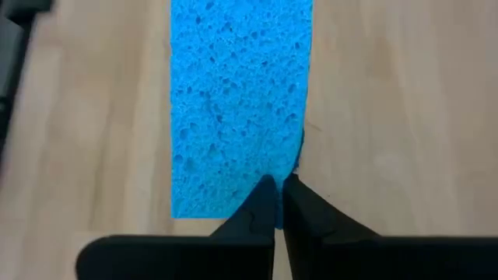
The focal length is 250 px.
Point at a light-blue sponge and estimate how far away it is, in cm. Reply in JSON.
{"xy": [241, 39], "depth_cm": 10.4}
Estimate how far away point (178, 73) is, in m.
0.11
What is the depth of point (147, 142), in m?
0.20
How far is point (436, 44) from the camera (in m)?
0.17
